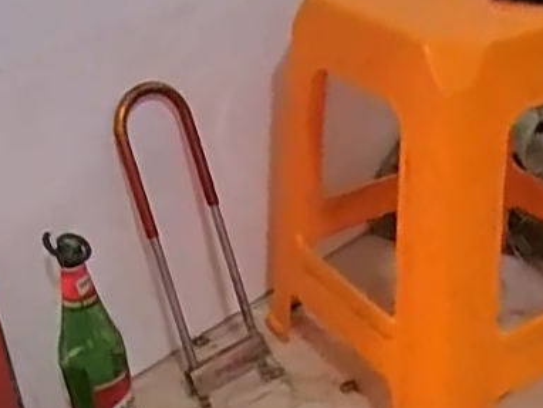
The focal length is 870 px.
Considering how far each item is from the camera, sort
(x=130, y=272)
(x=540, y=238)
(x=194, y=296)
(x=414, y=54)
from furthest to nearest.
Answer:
(x=194, y=296), (x=540, y=238), (x=130, y=272), (x=414, y=54)

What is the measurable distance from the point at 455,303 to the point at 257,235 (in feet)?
2.014

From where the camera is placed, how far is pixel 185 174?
45.40 inches

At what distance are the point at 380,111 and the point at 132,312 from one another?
0.390m

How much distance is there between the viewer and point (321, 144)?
1112 millimetres

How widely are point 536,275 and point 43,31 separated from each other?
2.516 feet

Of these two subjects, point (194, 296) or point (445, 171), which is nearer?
point (445, 171)

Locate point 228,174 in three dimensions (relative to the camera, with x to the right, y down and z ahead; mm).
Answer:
(-66, -45, 1324)

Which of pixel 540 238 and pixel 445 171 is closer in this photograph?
pixel 445 171

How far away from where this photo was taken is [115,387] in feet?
2.977

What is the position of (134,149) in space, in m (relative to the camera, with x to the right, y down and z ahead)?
(-0.171, -0.067, 1.081)

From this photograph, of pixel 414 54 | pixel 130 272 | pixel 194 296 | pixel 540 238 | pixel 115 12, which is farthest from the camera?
pixel 194 296

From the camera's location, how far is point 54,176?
1134 millimetres

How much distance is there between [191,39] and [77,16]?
239 millimetres

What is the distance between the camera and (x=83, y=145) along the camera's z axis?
3.602ft

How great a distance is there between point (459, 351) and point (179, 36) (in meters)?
0.478

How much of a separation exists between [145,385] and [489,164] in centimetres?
48.4

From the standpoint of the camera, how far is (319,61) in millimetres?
1018

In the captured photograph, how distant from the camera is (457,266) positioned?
85.4cm

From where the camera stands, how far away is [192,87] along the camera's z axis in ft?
3.703

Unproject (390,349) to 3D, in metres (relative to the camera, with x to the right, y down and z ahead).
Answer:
(0.123, 0.151, 0.912)

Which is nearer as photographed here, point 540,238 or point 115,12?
point 115,12

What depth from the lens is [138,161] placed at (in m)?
1.104
